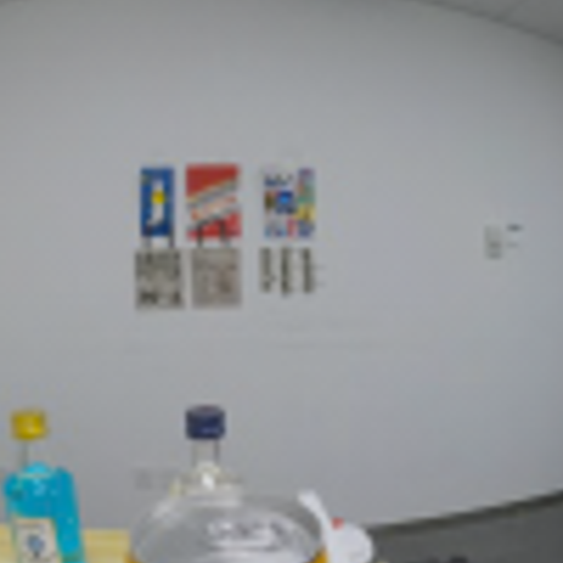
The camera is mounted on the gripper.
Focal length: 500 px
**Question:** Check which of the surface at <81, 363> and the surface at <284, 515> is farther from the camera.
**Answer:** surface at <81, 363>

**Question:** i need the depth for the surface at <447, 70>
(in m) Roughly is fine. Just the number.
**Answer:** 2.1

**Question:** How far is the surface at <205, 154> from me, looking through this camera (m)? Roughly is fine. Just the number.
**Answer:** 1.9

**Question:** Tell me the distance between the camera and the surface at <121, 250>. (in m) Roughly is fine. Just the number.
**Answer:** 1.8

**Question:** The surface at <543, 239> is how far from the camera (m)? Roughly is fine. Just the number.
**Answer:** 2.2

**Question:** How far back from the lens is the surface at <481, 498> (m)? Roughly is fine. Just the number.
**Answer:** 2.1

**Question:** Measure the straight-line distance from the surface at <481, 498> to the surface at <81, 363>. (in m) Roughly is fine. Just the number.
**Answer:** 2.0

